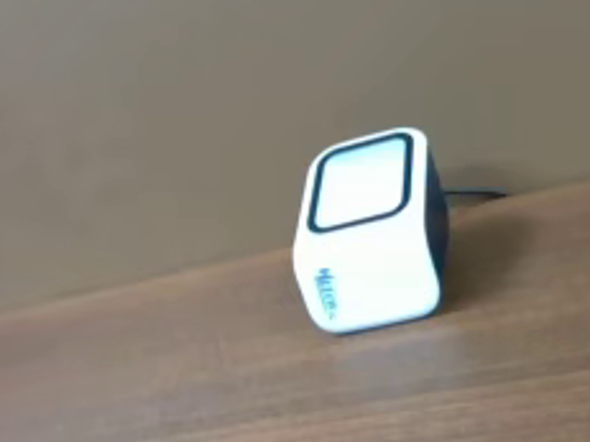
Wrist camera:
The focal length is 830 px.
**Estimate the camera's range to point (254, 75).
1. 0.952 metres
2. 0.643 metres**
2

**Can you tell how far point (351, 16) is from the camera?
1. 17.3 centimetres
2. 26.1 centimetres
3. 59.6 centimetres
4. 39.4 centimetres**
3

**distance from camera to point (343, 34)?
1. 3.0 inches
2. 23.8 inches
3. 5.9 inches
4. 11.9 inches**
2

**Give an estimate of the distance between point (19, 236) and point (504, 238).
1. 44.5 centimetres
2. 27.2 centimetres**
1

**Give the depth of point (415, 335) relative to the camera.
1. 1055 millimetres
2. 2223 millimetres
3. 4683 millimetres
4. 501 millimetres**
4

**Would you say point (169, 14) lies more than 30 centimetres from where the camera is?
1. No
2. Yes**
2

